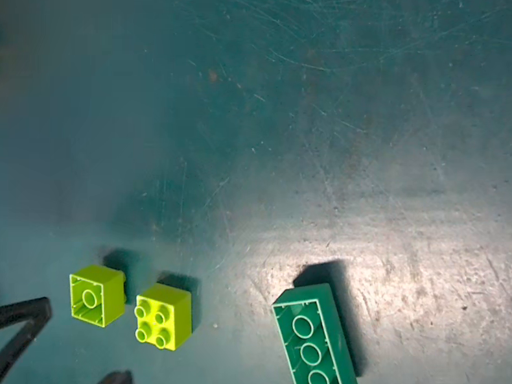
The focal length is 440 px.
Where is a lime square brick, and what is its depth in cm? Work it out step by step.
Pixel: (96, 283)
Edges: (71, 297), (125, 295)
Size in pixels = sqrt((125 - 71)**2 + (297 - 295)**2) = 54 px
Physical size ~ 4.0 cm
Depth = focal length * physical size / size in pixels = 440 * 4.0 / 54 = 32.6 cm
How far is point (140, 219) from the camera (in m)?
0.314
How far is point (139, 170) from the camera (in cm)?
30.7
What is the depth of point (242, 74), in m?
0.266
